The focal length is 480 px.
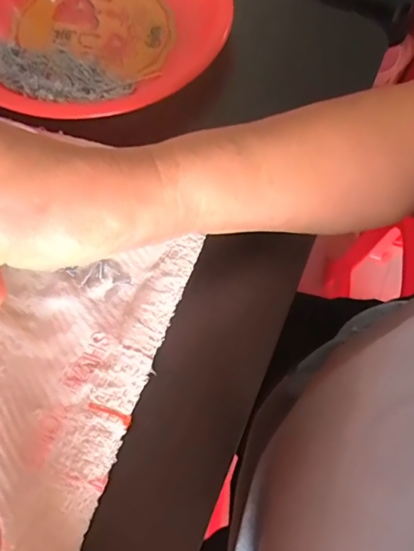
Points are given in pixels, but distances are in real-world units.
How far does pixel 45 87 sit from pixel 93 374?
0.218 meters

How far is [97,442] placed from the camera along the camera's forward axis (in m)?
0.258

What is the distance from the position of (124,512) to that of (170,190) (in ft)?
0.677

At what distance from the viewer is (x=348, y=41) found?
0.432m

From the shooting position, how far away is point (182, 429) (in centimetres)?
32.4

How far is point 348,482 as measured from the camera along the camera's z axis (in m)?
0.245

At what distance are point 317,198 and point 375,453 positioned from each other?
0.138 metres

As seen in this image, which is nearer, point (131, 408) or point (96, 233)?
point (96, 233)

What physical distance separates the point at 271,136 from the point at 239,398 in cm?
17.8

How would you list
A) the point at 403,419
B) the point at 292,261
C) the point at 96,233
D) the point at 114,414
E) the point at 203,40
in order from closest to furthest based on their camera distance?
the point at 96,233, the point at 403,419, the point at 114,414, the point at 292,261, the point at 203,40

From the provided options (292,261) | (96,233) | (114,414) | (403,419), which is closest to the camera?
(96,233)

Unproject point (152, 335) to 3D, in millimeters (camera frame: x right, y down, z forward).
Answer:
(-32, 36, 285)

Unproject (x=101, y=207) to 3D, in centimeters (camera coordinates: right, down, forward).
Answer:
(-4.2, -2.7, 19.4)

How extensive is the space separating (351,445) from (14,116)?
1.035 feet

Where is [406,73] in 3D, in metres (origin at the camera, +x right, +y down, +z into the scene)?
(0.511, -0.516, 1.197)

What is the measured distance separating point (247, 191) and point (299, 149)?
39 mm

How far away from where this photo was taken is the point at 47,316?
0.296 meters

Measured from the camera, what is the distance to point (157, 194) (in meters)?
0.208

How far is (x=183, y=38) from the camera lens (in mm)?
401

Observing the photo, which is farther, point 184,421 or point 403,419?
point 184,421

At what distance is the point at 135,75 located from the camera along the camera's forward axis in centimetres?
38.3

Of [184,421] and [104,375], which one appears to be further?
[184,421]

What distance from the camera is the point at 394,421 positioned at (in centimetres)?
23.1
